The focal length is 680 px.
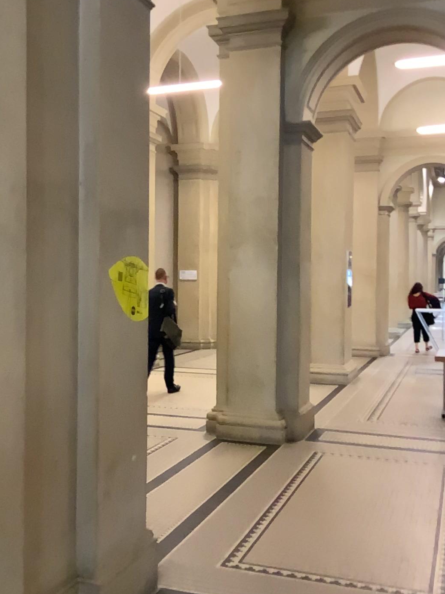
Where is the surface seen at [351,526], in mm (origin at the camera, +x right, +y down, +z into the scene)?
(832, 1478, 4472)

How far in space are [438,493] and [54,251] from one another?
3.50 metres

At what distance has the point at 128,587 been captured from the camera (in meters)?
3.36

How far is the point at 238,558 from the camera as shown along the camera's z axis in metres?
4.00

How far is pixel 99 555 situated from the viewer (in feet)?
10.3

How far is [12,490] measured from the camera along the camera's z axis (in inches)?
99.3

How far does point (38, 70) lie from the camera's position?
272cm

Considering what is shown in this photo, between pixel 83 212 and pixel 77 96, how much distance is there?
1.71 feet

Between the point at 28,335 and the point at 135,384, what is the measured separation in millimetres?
882

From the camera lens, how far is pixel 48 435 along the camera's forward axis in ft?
9.58

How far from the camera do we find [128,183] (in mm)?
3358

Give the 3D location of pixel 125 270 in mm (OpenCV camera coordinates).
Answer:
(-475, -128, 3339)

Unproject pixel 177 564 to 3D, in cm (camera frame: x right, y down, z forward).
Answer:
(-26, 151, 390)

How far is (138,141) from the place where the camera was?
3.41 meters

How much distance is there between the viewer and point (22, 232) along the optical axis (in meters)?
2.60
